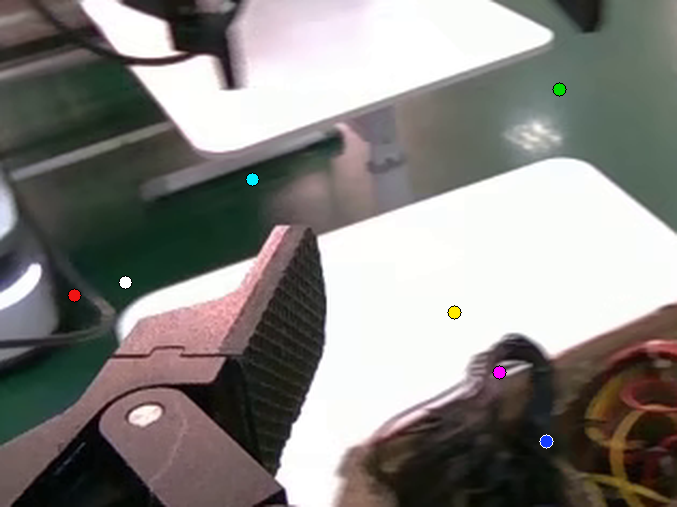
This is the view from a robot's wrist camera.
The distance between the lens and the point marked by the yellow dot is 0.92 m.
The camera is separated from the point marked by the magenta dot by 0.48 m.
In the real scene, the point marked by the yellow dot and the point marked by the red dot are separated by 1.32 m, point to point.
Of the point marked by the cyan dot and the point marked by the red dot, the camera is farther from the point marked by the cyan dot.
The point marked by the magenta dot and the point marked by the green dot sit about 2.19 m from each other.
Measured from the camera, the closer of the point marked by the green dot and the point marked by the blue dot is the point marked by the blue dot.
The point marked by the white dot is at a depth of 2.12 m.
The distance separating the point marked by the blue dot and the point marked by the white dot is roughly 1.75 m.
